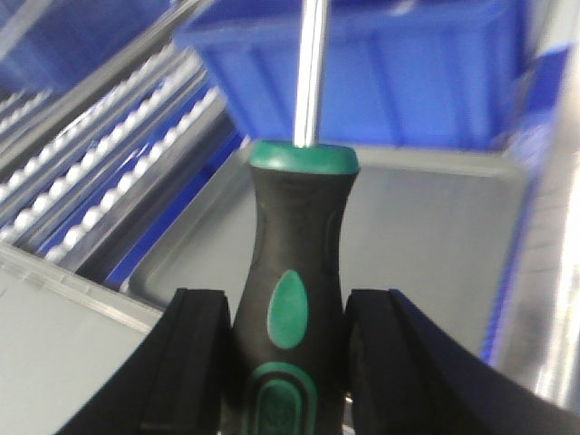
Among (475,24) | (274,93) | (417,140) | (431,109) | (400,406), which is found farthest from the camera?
(274,93)

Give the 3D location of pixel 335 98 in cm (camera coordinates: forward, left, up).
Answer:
(47.5, -5.0, 11.1)

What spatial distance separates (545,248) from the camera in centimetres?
32.5

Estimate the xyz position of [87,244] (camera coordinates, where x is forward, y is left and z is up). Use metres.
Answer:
(0.527, 0.234, -0.048)

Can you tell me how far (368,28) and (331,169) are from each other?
306 mm

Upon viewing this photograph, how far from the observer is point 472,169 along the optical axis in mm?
425

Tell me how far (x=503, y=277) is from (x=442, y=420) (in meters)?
0.298

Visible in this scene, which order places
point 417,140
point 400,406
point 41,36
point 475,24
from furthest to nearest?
point 41,36
point 417,140
point 475,24
point 400,406

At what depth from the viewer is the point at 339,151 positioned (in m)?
0.113

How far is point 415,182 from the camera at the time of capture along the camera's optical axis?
43.9 cm

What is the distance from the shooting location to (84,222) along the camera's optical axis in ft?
1.838

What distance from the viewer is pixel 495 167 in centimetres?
41.1

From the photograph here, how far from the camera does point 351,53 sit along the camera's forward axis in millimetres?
420

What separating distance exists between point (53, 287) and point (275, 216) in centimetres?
45.3

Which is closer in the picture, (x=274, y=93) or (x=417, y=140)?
(x=417, y=140)

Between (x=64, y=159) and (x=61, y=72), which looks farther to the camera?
(x=61, y=72)

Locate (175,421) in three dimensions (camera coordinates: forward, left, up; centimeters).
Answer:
(7.2, 1.8, -3.5)

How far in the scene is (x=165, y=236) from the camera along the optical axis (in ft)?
1.622

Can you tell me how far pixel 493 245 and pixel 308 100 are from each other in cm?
28.7

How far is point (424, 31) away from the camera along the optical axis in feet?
1.201

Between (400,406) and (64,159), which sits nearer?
(400,406)

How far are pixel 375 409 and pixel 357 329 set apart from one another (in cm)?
2.6

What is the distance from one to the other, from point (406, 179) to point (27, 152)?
0.746 metres
